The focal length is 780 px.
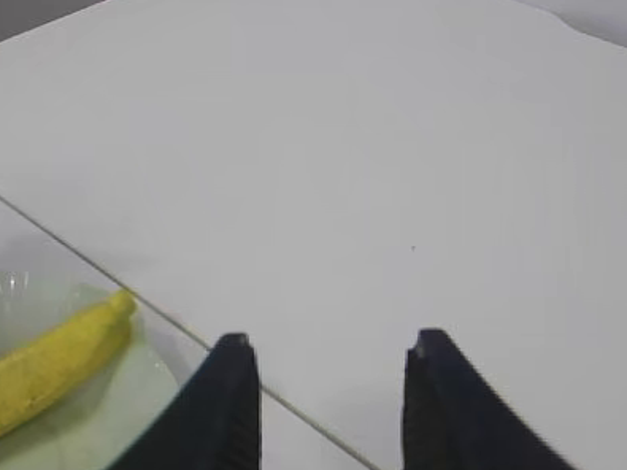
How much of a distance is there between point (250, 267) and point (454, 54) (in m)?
0.379

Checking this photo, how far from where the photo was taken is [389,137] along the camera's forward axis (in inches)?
27.30

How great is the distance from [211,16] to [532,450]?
2.795ft

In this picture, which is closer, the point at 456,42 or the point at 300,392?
the point at 300,392

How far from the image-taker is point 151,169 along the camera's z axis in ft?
2.165

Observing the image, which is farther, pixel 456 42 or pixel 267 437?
pixel 456 42

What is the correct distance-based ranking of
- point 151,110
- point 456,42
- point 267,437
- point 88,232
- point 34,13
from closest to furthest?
1. point 267,437
2. point 88,232
3. point 151,110
4. point 456,42
5. point 34,13

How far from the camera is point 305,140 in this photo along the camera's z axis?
0.689 meters

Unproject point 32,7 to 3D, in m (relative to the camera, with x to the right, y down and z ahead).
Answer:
(-0.531, -0.432, 1.477)

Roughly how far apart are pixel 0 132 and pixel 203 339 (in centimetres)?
32.0

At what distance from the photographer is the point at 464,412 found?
0.301 feet

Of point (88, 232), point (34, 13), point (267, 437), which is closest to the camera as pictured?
point (267, 437)

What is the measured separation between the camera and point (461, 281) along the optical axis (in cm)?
55.5

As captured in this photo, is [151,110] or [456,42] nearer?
[151,110]

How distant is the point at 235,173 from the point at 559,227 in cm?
26.5

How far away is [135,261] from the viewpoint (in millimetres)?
574

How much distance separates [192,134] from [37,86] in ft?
0.591

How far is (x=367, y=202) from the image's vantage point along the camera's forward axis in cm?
62.4

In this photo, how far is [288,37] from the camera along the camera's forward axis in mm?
843

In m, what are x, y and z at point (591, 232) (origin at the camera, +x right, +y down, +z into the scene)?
(0.214, -0.002, 0.596)

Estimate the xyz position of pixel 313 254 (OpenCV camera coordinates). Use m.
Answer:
(0.000, 0.015, 0.577)

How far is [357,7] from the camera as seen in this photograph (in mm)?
899

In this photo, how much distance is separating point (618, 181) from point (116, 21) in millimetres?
560
